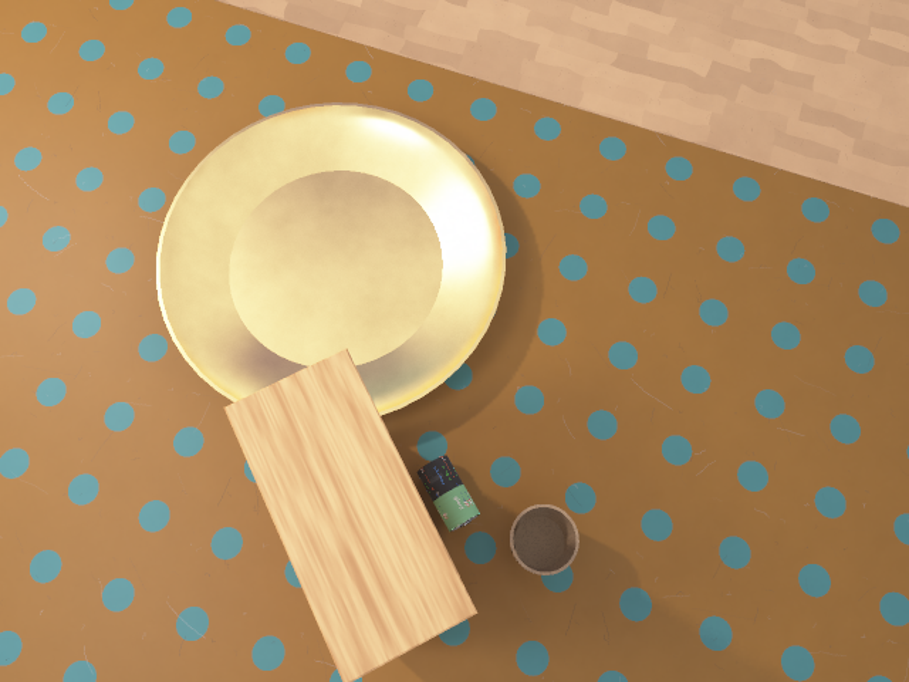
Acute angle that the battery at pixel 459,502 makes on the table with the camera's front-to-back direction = 30 deg
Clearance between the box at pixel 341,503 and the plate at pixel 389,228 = 0.8 cm
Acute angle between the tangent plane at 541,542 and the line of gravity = 90 deg
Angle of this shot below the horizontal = 72 deg
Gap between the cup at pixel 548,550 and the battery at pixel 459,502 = 2.6 cm
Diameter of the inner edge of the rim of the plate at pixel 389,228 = 27.2 cm
